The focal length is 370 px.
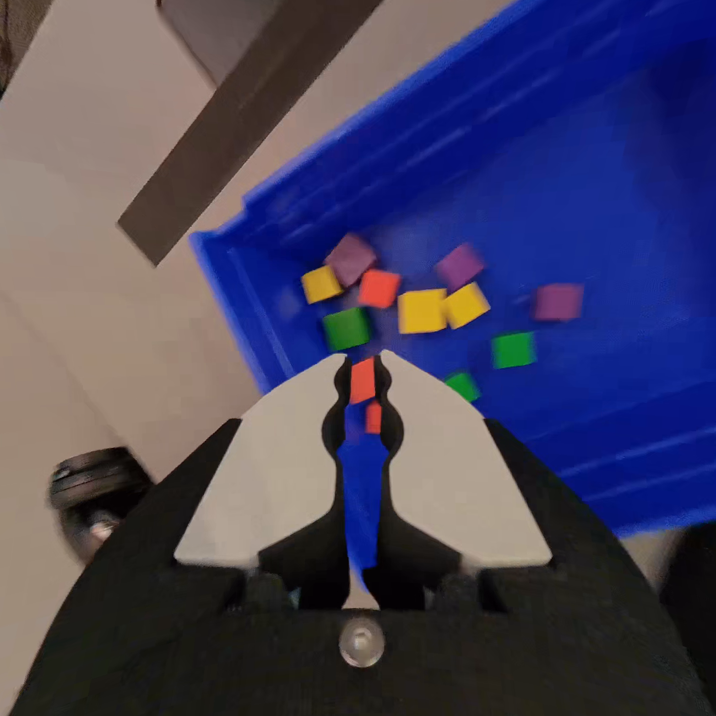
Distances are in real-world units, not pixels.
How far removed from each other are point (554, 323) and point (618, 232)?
0.204 feet

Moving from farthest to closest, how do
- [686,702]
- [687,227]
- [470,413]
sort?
[687,227] → [470,413] → [686,702]

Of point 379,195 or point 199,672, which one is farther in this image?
point 379,195

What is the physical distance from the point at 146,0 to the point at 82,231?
0.173 meters

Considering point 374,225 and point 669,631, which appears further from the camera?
point 374,225

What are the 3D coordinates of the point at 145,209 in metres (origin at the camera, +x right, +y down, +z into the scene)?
(-0.169, -0.116, 0.309)

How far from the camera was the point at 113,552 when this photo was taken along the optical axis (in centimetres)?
6.2

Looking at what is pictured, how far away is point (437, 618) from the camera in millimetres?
48

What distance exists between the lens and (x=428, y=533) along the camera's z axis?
0.064m

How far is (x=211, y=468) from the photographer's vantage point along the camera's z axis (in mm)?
78

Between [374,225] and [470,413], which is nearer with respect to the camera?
[470,413]

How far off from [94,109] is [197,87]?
9.3cm

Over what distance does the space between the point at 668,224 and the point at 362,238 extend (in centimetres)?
18.5

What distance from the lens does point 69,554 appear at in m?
0.466

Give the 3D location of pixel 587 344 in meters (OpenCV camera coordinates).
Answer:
(0.150, -0.007, 0.241)

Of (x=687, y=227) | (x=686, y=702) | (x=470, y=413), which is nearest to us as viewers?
(x=686, y=702)

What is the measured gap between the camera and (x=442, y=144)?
20.1 centimetres

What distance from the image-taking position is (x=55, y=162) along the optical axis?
0.322 m

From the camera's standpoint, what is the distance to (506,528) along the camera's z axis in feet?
0.213

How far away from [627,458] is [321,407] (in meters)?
0.190

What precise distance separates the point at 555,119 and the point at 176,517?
10.92 inches

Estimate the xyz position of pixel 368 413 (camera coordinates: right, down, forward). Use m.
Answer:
(0.008, 0.041, 0.265)

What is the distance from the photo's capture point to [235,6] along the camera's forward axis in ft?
0.879
